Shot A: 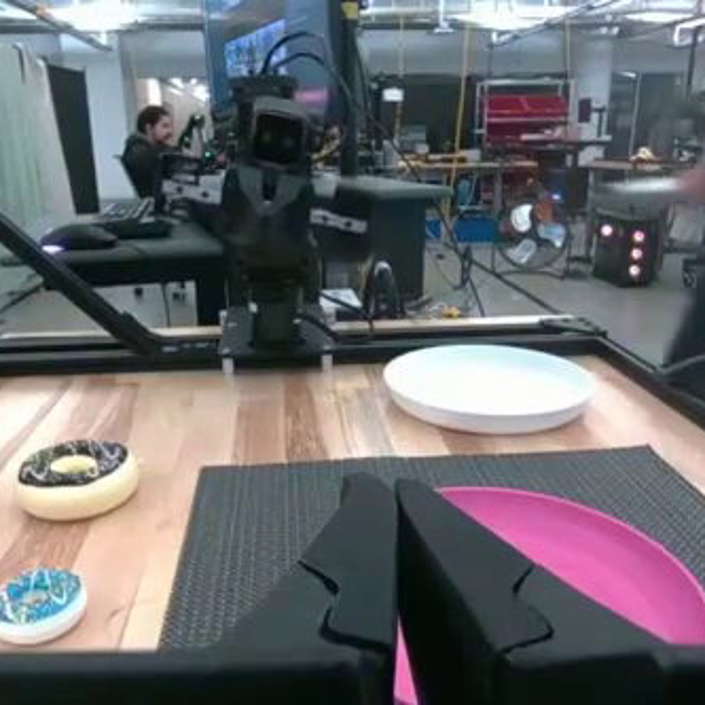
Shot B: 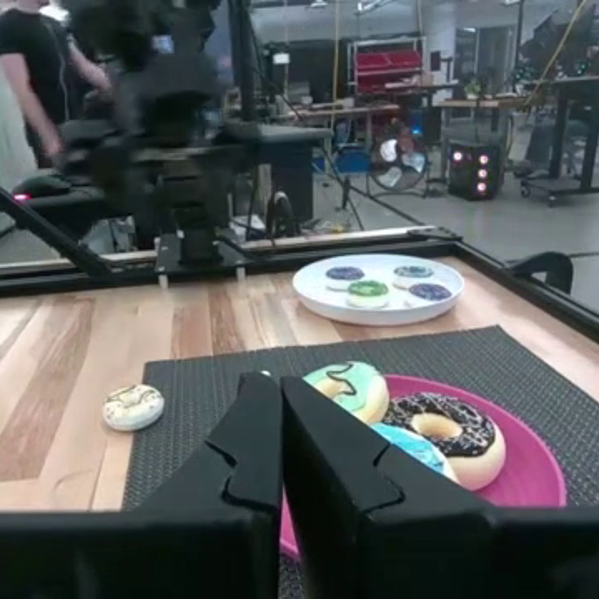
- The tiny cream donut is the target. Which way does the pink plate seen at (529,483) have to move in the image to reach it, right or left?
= left
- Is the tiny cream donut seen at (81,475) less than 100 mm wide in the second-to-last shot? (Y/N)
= Y
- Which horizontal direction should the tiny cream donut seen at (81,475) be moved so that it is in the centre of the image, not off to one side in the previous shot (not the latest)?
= right
